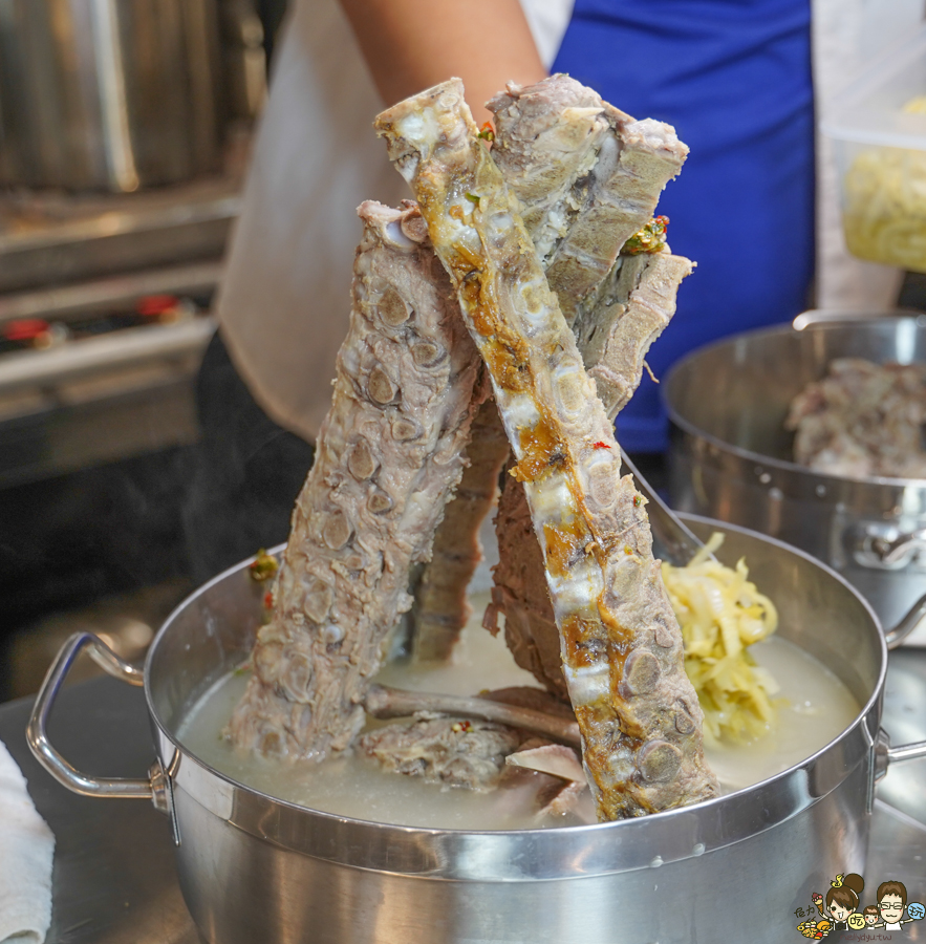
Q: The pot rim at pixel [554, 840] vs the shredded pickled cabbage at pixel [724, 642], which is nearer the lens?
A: the pot rim
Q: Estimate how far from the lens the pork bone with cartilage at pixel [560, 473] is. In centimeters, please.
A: 62.3 cm
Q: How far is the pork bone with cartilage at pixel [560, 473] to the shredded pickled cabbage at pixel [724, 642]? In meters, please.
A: 0.190 m
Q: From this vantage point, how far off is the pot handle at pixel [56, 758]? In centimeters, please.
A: 68.3 cm
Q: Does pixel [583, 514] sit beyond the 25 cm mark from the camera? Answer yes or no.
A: yes
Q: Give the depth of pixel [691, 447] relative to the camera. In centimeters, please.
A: 99.2 cm
